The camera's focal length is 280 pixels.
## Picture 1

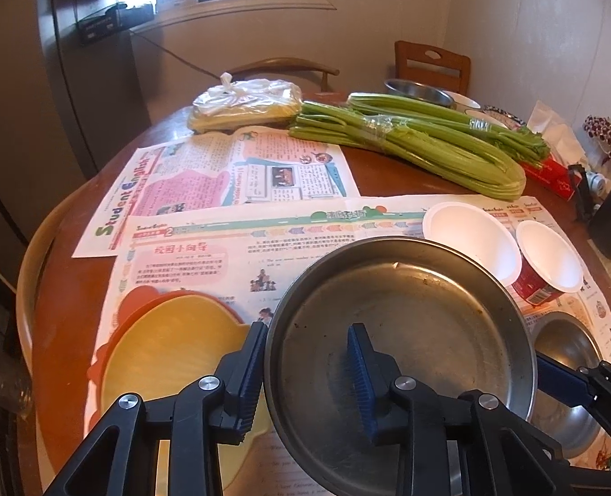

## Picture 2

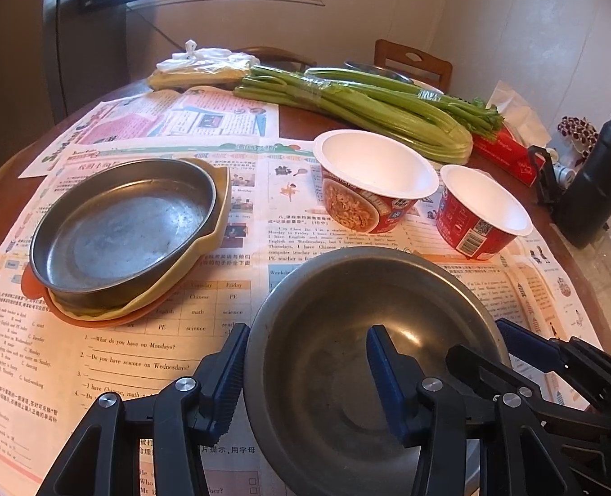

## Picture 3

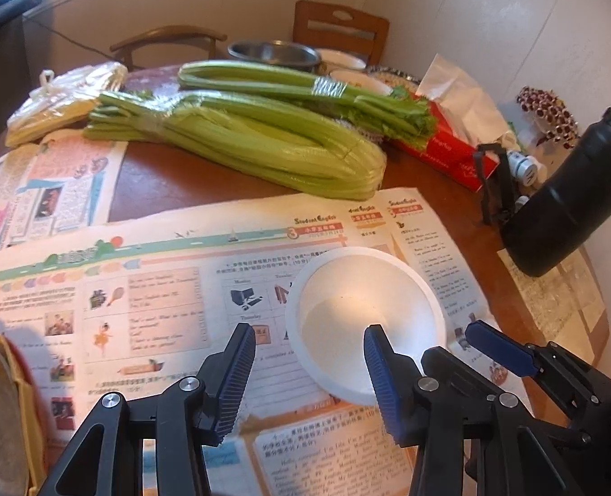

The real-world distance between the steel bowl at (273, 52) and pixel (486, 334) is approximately 52.8 cm.
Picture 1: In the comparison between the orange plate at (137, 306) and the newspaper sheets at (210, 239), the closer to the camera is the orange plate.
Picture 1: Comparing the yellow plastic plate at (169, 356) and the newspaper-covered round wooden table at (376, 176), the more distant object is the newspaper-covered round wooden table.
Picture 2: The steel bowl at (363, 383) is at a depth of 14.3 cm.
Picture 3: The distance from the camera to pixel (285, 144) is 25.5 cm.
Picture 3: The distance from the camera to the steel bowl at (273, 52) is 41.8 cm.
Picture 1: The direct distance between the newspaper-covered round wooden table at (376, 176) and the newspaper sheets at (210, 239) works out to 24.0 cm.
